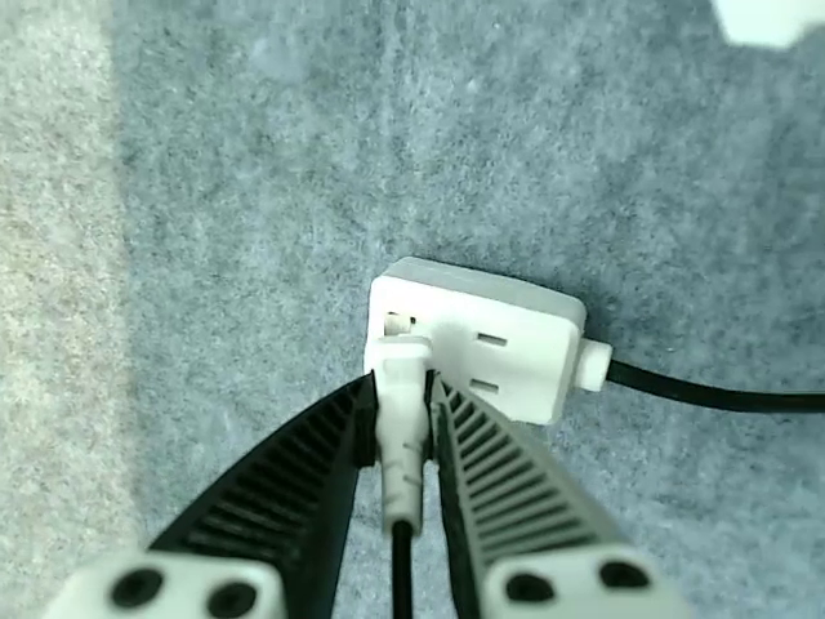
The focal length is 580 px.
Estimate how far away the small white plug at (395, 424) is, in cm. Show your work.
Physical span: about 4.2 cm
Opposite edges: (392, 526), (399, 336)
Span in the image = sqrt((399 - 392)^2 + (526 - 336)^2) = 190 px
Depth = focal length * physical span / span in the image = 580 * 4.2 / 190 = 12.8 cm
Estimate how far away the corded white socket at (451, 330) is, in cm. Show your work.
Physical span: about 6.1 cm
Opposite edges: (369, 306), (604, 376)
Span in the image = sqrt((604 - 369)^2 + (376 - 306)^2) = 245 px
Depth = focal length * physical span / span in the image = 580 * 6.1 / 245 = 14.4 cm
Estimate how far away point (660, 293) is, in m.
0.154
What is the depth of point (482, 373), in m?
0.145
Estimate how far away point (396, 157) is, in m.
0.153
